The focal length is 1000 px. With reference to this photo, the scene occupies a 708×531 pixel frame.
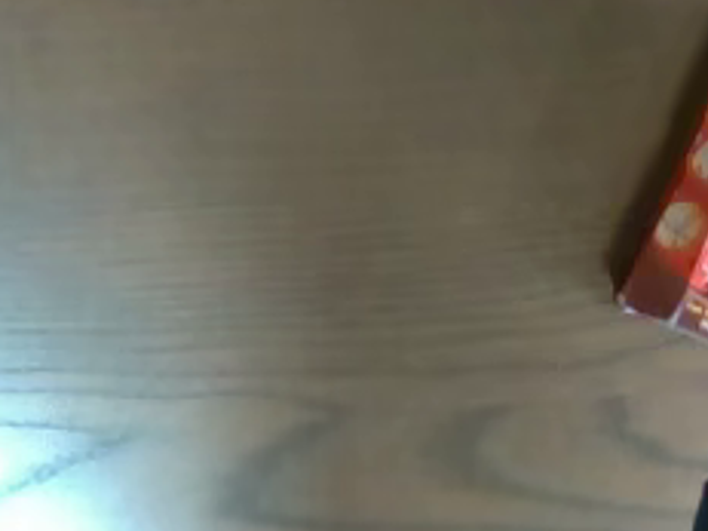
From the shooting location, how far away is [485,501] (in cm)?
46.3

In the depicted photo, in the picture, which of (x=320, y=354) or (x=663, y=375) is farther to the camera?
(x=663, y=375)

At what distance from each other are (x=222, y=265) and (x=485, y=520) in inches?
6.57

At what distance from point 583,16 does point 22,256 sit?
0.842ft

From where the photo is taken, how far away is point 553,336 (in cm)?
45.9

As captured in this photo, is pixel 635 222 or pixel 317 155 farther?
pixel 635 222

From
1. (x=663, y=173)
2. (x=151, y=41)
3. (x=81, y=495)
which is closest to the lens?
(x=151, y=41)

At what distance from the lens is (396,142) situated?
1.380 ft

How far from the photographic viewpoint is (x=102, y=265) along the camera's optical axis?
0.392 m

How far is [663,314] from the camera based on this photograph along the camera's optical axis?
428 mm

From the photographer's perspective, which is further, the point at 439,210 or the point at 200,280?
the point at 439,210

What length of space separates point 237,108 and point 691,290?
196 mm

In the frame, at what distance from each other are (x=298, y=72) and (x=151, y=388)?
5.61 inches

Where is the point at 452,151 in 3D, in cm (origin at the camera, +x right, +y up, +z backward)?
(4.0, 4.9, -42.9)

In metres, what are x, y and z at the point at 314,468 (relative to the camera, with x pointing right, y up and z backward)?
(-0.019, -0.085, -0.436)

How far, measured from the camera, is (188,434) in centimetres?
41.6

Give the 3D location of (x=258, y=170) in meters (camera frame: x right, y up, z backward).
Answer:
(-0.040, 0.039, -0.405)

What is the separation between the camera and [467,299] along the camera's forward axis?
0.443 m

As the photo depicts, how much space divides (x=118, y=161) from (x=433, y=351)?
0.520ft

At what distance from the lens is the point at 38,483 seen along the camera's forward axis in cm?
40.0

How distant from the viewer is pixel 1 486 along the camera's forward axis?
39.6 centimetres

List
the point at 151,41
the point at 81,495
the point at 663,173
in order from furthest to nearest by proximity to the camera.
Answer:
the point at 663,173 → the point at 81,495 → the point at 151,41

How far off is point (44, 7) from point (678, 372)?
0.322 m
